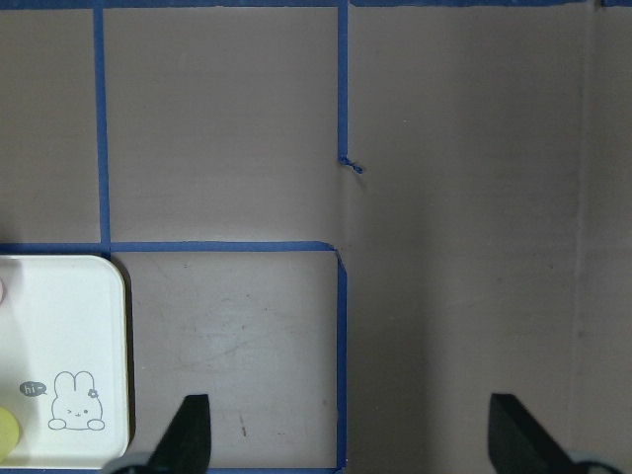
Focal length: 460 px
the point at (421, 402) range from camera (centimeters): 47.6
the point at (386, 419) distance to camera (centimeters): 47.7
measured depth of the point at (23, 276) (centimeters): 46.5
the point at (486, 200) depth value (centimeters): 46.1
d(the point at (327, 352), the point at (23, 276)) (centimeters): 32.0
